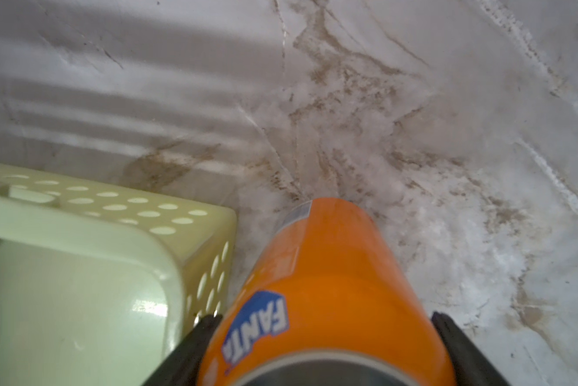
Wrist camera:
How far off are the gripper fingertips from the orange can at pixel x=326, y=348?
4.3 cm
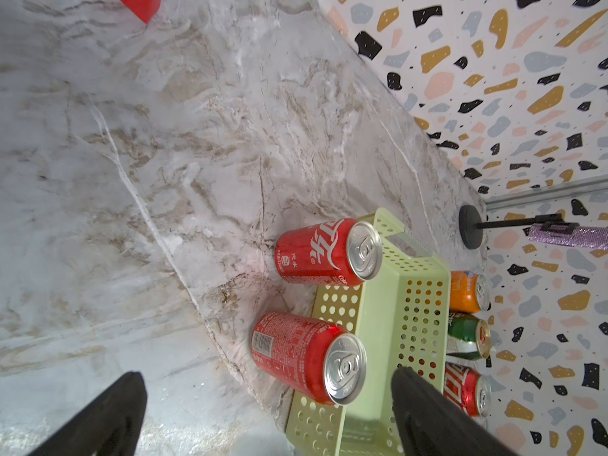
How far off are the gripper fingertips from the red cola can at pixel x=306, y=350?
14.4 cm
